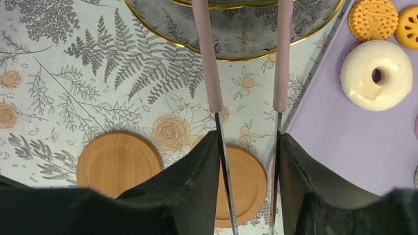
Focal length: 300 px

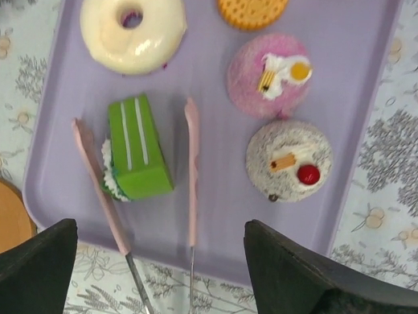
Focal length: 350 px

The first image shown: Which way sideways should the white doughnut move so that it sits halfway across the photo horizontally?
Left
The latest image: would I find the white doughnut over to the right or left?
Left
